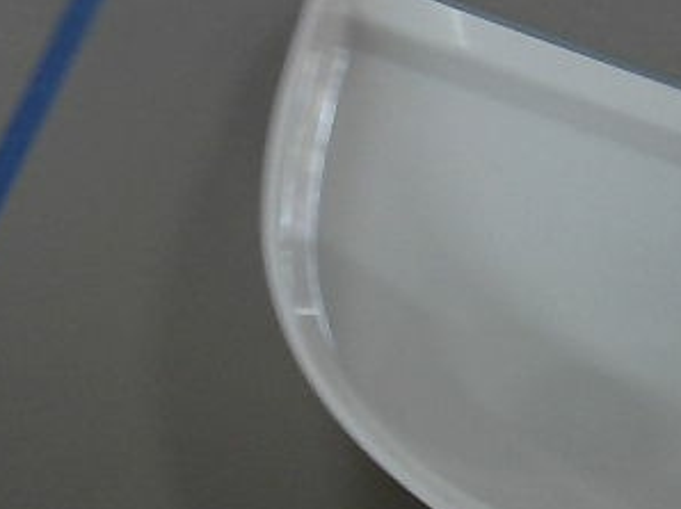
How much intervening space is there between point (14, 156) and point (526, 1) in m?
0.17

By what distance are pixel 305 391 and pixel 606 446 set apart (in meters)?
0.09

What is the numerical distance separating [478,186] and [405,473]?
0.300ft

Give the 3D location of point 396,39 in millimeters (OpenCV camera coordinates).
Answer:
(17, -67, 333)

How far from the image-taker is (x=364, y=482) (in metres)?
0.31

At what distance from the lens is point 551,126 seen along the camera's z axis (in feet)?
1.09

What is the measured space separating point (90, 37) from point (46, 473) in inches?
5.25

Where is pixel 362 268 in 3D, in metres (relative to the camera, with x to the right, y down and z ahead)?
(0.006, 0.004, 0.322)

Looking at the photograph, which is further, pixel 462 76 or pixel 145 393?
pixel 462 76

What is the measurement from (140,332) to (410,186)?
3.67 inches

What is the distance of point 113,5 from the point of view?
331 millimetres

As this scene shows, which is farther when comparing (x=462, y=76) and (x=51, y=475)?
(x=462, y=76)

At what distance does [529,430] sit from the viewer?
315 millimetres

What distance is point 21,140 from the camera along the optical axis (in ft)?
1.06

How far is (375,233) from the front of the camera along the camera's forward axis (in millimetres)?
325

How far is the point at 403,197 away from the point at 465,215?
2.0cm

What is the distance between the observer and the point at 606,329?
322mm

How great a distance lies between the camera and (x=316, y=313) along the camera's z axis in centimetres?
31.5

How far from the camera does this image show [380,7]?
334 mm

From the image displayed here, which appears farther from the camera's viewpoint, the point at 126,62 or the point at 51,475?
the point at 126,62

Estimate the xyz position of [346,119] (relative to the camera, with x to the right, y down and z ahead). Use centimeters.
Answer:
(0.2, -4.2, 33.0)
